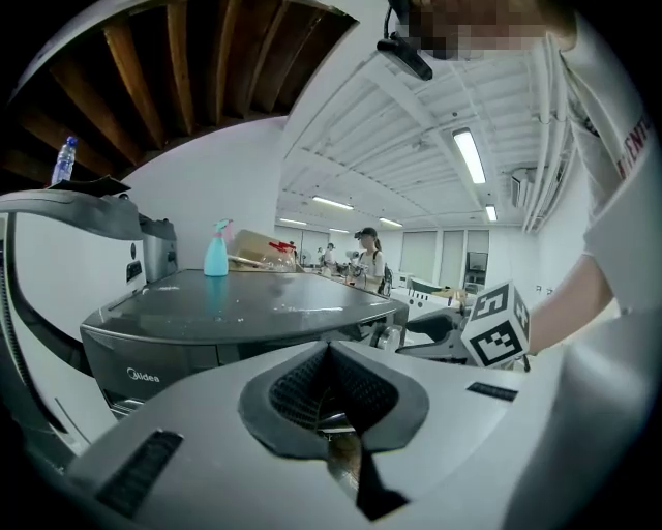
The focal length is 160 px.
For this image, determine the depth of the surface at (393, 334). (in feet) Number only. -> 0.9
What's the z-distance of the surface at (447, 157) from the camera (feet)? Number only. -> 5.0
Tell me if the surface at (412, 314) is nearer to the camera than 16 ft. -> yes
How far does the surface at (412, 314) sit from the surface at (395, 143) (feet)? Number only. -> 10.1
